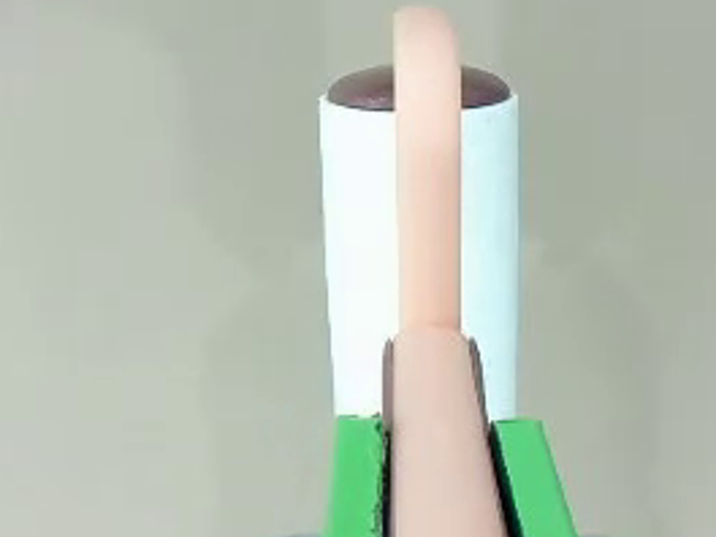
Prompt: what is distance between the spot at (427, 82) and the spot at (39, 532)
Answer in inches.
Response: ~12.4 inches

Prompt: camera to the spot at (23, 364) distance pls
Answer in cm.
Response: Somewhere near 39.3 centimetres.

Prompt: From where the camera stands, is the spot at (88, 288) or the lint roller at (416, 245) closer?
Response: Looks like the lint roller at (416, 245).

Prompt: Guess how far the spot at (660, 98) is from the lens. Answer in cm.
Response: I'd say 33.1 centimetres.

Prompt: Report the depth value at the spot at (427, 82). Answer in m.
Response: 0.183 metres from the camera.

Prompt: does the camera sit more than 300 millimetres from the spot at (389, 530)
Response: no

